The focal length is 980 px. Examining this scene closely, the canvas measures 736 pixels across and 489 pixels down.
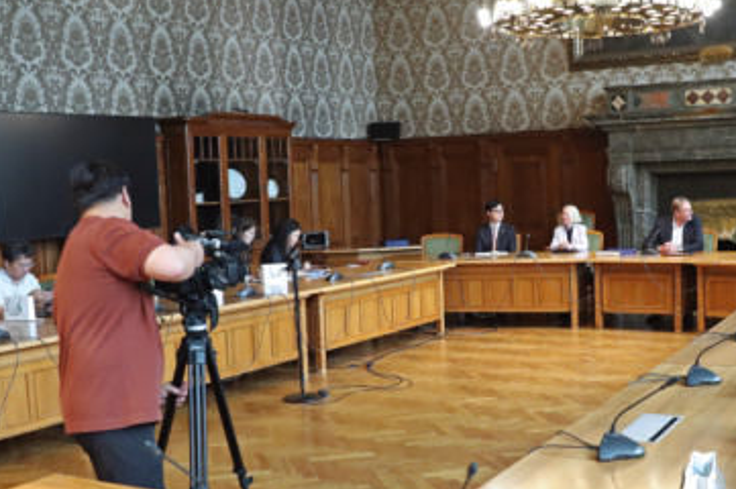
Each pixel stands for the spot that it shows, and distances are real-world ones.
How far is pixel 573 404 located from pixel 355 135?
6780 millimetres

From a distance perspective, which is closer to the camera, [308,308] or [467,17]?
[308,308]

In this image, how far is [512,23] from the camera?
7.28m

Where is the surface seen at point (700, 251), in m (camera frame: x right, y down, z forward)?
(3.04, 0.06, 8.76)

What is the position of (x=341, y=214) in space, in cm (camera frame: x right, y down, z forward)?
(-31, -35, 1182)

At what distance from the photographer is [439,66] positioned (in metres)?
11.9

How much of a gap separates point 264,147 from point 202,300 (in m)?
7.00

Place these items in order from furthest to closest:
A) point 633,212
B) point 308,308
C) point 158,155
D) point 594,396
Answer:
point 633,212 > point 158,155 > point 308,308 > point 594,396

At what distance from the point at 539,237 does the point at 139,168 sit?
16.2ft

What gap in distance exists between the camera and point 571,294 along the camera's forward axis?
8.86 metres

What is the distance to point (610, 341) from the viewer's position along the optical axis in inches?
316

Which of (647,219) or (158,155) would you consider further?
(647,219)

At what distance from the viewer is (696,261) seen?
26.8ft

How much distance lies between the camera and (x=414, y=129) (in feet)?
40.1

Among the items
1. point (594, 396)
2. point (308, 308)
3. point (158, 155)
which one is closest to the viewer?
point (594, 396)

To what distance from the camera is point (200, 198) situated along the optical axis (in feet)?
30.2

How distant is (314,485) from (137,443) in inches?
70.2

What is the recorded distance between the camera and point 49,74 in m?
8.33

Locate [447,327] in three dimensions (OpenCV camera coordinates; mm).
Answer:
(769, 794, 9342)

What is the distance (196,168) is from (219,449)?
4.36m

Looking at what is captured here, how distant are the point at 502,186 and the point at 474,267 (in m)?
2.82

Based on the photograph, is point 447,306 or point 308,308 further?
point 447,306

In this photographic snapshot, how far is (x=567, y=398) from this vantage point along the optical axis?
6101 millimetres
